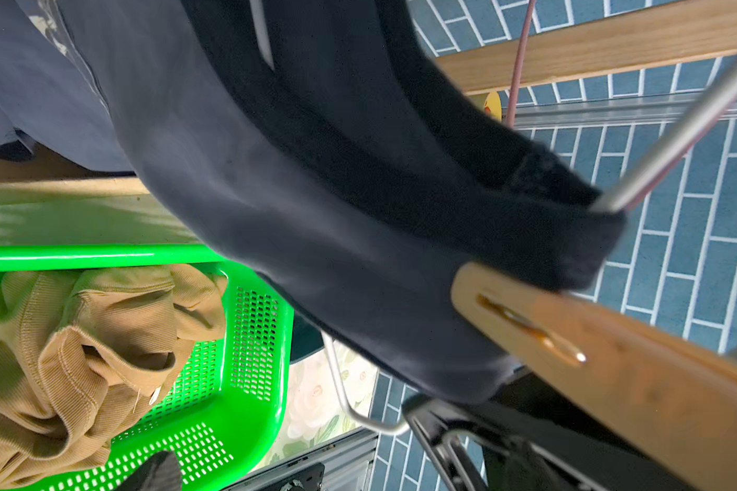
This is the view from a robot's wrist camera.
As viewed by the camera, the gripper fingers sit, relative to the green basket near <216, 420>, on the right.
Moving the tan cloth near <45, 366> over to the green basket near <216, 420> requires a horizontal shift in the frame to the right.
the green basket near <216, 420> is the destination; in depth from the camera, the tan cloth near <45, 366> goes farther
